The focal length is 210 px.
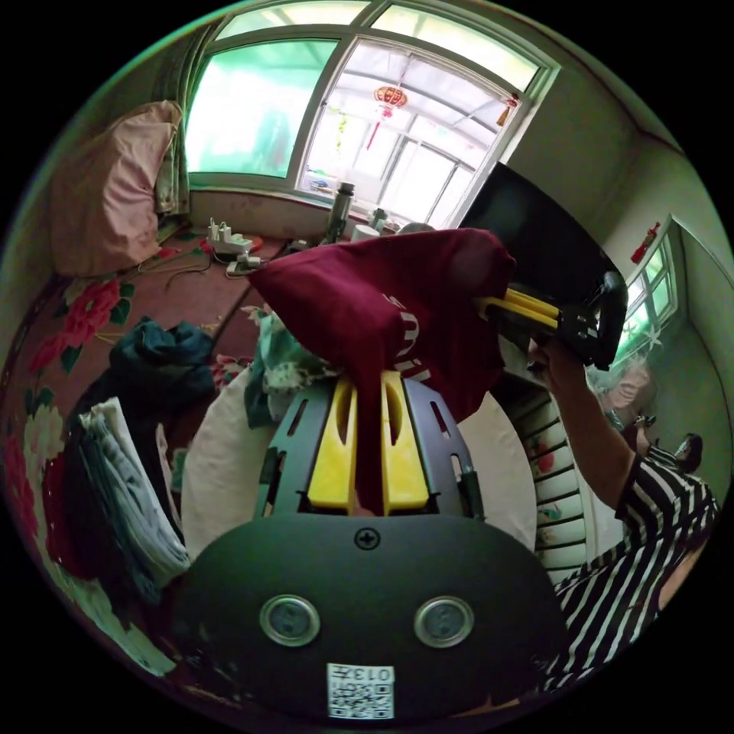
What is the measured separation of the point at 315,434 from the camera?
0.264ft

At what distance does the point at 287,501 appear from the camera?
0.058 meters

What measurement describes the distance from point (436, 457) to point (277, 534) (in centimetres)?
5.8

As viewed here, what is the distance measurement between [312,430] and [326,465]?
0.056ft

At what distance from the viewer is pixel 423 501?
6.0cm

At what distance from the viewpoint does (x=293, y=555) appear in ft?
0.130

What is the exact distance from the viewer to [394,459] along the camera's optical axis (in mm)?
73

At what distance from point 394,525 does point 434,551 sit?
13 mm

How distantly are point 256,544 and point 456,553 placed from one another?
0.170 feet

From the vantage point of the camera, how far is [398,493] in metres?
0.062

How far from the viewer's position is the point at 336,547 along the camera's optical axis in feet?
0.140

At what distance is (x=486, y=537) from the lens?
42mm

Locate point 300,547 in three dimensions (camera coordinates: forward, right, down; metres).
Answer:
(0.042, -0.018, 0.045)

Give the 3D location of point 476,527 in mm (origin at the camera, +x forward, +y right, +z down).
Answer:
(45, 29, 43)

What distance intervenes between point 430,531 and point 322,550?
0.028 meters

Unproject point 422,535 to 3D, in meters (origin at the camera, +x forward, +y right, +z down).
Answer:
(0.045, 0.013, 0.042)

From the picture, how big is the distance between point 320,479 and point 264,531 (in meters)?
0.026

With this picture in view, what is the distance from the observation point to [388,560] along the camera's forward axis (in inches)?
1.57
